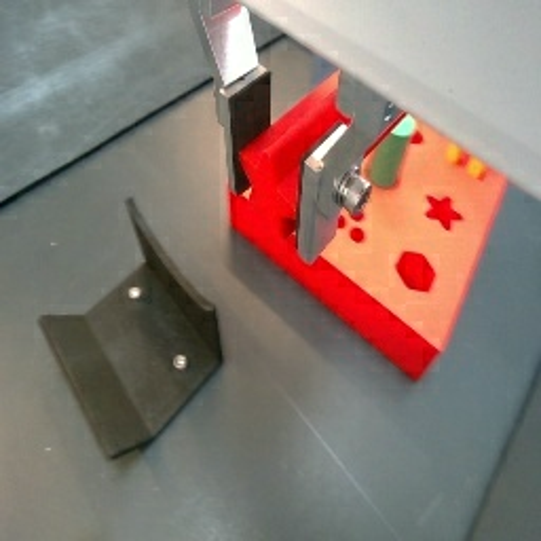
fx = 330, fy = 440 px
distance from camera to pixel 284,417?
28.5 centimetres

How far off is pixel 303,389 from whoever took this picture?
29.6 centimetres

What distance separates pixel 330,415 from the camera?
28.7 centimetres

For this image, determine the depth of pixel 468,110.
6.1 centimetres

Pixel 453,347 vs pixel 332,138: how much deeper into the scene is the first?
20.9 centimetres

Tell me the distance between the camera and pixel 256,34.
54.6 centimetres

